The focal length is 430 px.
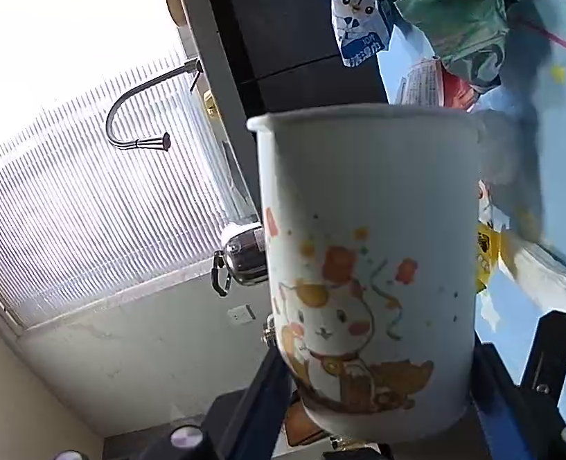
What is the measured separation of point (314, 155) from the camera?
8.2cm

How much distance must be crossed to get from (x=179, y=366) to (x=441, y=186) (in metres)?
2.068

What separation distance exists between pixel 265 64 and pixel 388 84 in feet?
1.351

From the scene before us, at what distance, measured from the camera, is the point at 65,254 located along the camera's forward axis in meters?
1.671

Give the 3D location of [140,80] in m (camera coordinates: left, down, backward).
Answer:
(0.490, -0.485, -1.299)

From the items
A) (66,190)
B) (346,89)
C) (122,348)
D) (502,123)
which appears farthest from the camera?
(122,348)

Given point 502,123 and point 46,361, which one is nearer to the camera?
point 502,123

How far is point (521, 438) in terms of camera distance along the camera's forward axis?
6.6 centimetres

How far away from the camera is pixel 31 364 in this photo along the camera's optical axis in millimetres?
1920

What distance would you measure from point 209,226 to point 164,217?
0.595 ft

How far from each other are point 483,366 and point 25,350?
7.683ft

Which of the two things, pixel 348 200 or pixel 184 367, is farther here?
pixel 184 367

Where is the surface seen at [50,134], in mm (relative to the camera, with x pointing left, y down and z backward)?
(893, -354, -1406)

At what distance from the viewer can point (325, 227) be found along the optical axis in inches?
3.34

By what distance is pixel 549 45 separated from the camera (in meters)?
0.146

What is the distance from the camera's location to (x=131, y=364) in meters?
1.938

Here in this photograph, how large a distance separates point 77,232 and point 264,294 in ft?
2.736

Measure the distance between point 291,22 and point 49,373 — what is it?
208.9 cm

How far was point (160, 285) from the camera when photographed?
1.726 meters

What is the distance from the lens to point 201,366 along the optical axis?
77.73 inches

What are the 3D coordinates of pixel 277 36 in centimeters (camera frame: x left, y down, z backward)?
(2.5, -36.5, -75.4)

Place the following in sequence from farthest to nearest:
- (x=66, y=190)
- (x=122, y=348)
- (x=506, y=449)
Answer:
1. (x=122, y=348)
2. (x=66, y=190)
3. (x=506, y=449)

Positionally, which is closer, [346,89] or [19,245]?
[346,89]
